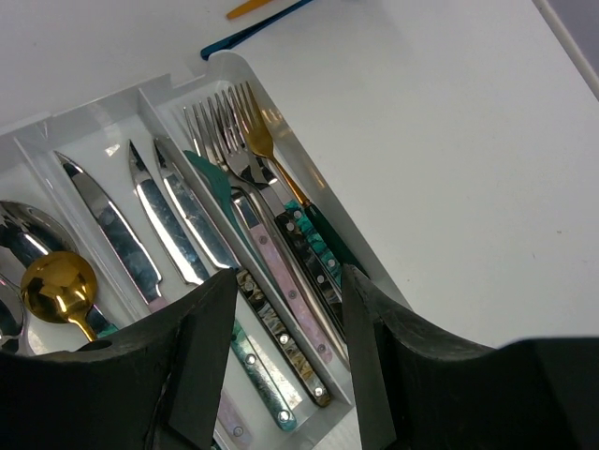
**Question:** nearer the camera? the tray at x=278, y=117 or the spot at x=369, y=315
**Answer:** The spot at x=369, y=315.

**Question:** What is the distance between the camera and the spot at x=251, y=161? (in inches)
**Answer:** 11.4 in.

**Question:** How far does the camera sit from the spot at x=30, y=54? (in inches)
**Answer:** 10.2 in.

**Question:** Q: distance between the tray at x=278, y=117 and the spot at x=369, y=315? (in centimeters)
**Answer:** 21.7 cm.

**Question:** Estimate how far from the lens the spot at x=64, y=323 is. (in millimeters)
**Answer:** 229 mm.

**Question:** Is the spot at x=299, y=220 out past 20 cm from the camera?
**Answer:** Yes.

